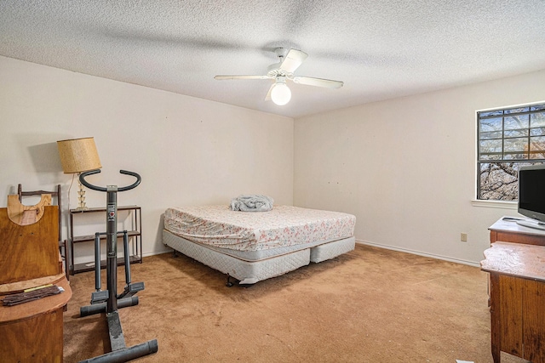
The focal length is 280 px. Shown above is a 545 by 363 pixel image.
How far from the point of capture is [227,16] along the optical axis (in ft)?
7.15

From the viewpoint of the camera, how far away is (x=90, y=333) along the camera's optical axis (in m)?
1.99

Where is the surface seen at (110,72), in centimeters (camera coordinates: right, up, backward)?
(-194, 130, -338)

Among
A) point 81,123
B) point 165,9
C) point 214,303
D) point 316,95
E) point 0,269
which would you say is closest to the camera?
point 0,269

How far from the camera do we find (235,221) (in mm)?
3066

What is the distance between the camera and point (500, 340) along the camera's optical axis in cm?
160

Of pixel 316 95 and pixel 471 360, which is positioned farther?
pixel 316 95

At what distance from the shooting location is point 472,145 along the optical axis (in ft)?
11.8

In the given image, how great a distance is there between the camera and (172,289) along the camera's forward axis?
2.78 metres

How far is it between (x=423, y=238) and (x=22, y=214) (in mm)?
4369

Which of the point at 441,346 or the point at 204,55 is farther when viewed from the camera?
the point at 204,55

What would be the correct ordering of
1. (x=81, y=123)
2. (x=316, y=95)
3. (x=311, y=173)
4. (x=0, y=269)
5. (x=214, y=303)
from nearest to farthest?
(x=0, y=269) < (x=214, y=303) < (x=81, y=123) < (x=316, y=95) < (x=311, y=173)

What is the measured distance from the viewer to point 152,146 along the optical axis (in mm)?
4004

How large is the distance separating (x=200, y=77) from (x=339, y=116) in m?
2.60

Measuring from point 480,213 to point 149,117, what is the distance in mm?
4559

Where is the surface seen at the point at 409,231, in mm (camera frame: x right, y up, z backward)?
(2024, -744, -4188)

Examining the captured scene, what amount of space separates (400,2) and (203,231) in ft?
9.07

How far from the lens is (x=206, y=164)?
4.58 metres

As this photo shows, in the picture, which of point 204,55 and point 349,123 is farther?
point 349,123

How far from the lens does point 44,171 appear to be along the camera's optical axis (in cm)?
318

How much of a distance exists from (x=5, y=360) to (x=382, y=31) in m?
3.12

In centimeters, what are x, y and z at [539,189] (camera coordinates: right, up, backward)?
(224, -6, -237)

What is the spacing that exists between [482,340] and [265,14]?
2.78m
